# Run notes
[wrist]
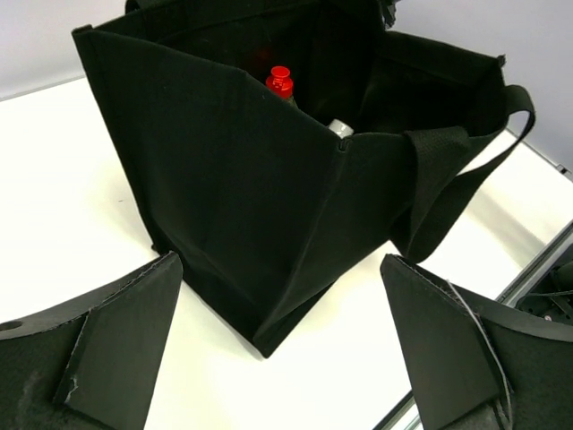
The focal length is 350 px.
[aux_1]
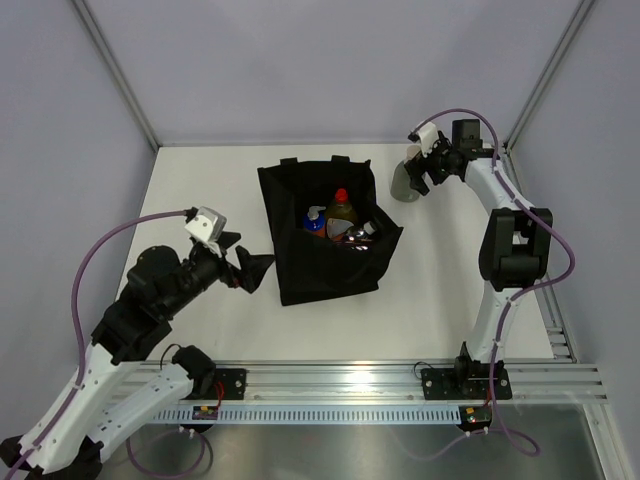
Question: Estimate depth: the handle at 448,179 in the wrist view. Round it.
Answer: About 24 centimetres

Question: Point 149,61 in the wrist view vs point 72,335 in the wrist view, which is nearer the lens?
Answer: Point 72,335 in the wrist view

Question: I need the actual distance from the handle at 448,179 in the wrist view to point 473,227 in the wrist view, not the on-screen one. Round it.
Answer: About 37 centimetres

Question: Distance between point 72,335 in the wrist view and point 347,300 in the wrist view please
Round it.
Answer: About 42 centimetres

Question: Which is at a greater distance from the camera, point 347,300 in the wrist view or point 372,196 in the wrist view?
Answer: Point 347,300 in the wrist view

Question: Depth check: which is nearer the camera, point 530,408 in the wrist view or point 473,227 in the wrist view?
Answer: Point 530,408 in the wrist view

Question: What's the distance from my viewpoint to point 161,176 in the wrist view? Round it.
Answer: About 30 centimetres

